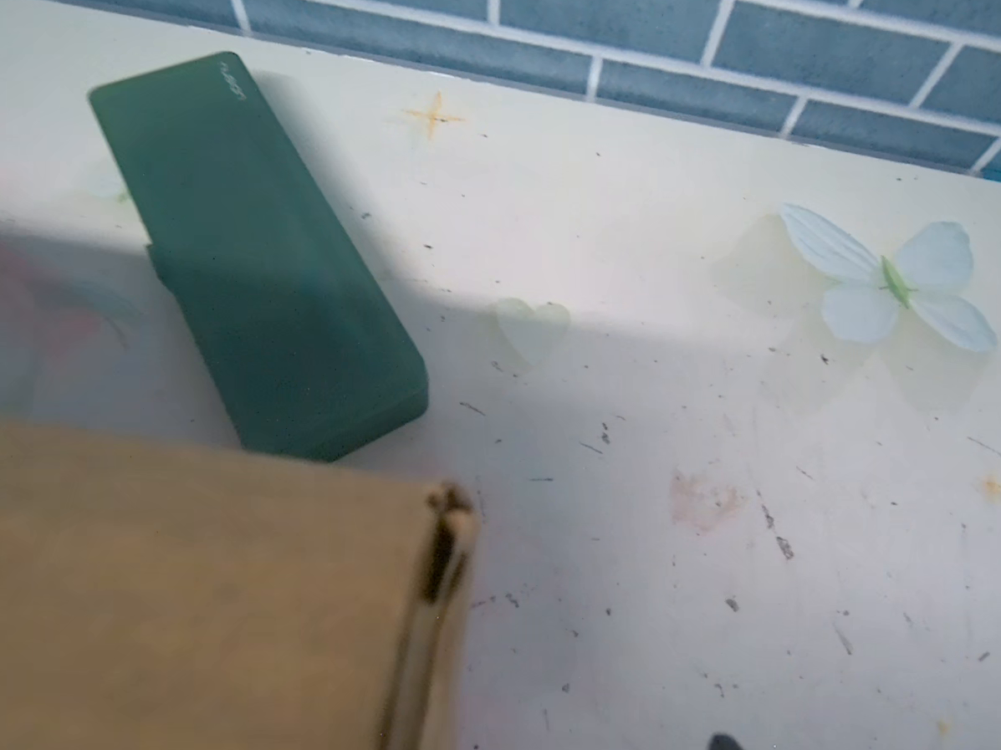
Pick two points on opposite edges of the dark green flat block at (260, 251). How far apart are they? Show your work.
True size ≈ 6.9 cm
Edges: (173, 295), (335, 214)
Size in pixels = sqrt((335 - 173)^2 + (295 - 214)^2) = 181 px
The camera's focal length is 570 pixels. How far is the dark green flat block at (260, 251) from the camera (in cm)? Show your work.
Distance = focal length * true size / size in pixels = 570 * 6.9 / 181 = 21.7 cm
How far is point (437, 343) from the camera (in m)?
0.246
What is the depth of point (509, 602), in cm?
20.4
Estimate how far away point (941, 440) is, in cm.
25.3
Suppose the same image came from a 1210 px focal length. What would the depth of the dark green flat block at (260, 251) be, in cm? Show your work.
Distance = focal length * true size / size in pixels = 1210 * 6.9 / 181 = 46.1 cm
